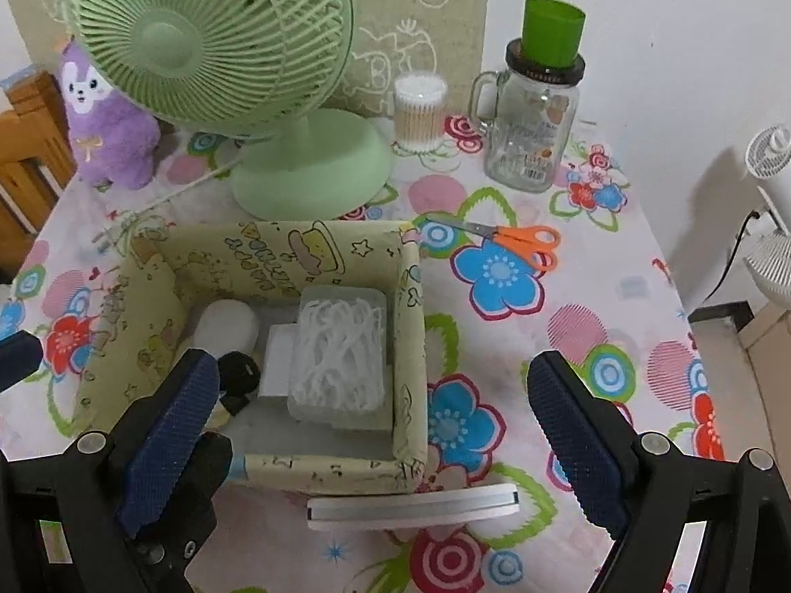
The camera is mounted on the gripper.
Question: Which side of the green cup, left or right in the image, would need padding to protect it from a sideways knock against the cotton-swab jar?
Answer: left

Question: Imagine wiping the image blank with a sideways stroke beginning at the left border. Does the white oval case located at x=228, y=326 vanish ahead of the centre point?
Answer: yes

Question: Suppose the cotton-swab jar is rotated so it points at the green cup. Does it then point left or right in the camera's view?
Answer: right

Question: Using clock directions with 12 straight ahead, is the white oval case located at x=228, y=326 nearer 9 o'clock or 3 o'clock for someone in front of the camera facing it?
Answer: 3 o'clock

